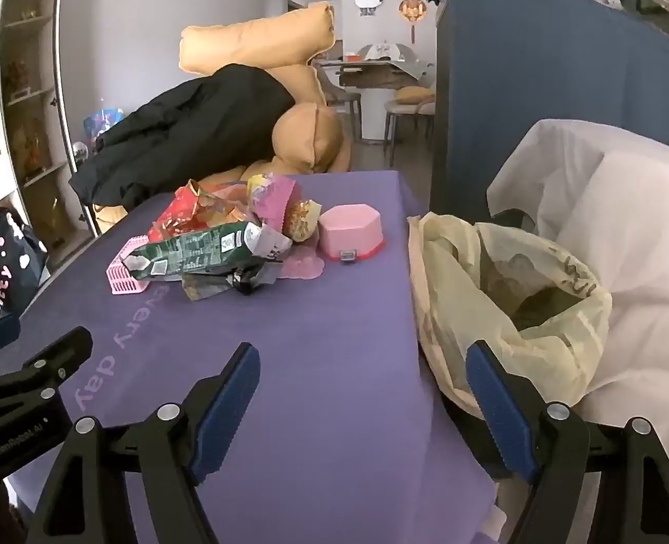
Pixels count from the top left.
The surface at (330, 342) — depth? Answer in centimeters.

23cm

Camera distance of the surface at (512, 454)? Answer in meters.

0.06m

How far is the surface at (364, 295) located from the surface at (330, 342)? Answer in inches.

2in

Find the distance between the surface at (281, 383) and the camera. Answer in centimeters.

20cm

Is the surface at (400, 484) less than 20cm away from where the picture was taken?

yep

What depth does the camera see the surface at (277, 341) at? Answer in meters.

0.23m

